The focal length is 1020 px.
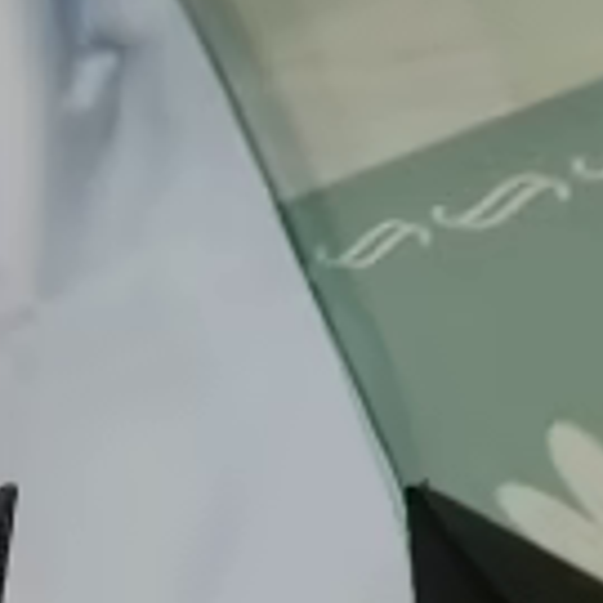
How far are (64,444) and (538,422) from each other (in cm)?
16.6

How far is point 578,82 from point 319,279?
0.085 m

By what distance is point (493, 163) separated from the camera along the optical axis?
258mm

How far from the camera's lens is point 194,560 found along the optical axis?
334 millimetres

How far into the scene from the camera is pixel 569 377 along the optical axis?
260 mm

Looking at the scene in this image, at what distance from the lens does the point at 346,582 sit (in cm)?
30.8

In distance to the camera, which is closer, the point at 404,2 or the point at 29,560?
the point at 404,2

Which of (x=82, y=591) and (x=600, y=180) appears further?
(x=82, y=591)

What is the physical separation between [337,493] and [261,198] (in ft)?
0.292

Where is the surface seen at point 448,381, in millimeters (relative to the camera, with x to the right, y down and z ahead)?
(39, 21, 276)

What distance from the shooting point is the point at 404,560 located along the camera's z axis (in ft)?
0.976

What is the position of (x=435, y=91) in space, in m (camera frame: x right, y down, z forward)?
(0.033, -0.052, 0.260)

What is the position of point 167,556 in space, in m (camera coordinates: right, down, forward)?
(-0.045, 0.086, 0.340)

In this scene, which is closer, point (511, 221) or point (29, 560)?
point (511, 221)

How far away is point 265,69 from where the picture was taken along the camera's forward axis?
28.0cm

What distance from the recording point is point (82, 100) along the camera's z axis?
310 millimetres

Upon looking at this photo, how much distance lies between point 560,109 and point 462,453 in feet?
0.306

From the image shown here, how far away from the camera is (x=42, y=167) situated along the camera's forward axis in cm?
32.3

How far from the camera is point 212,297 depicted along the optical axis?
12.02 inches

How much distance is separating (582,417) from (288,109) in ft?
0.364

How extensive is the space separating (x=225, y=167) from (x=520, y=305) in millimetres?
91
